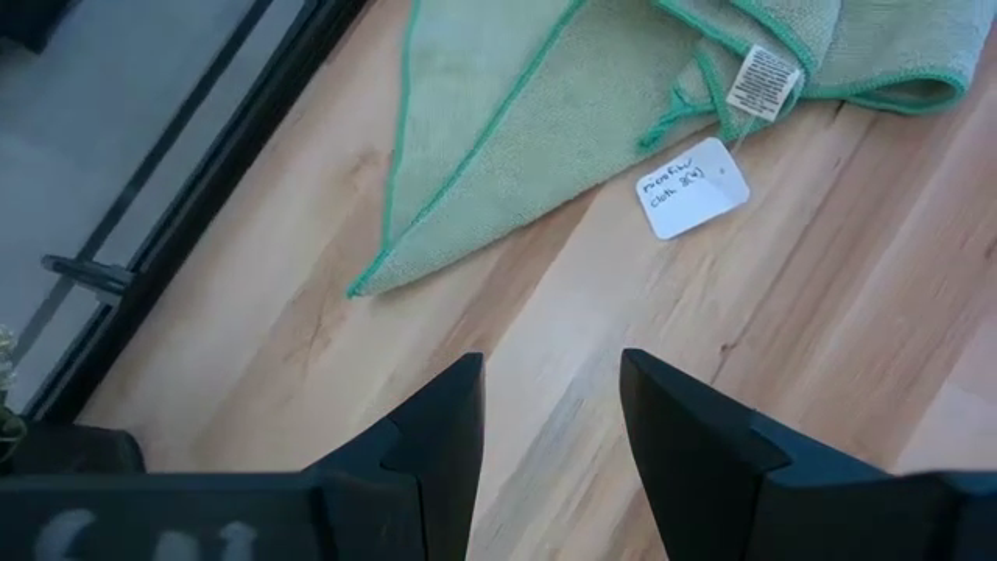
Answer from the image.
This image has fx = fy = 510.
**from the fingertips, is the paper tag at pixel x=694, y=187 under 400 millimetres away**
yes

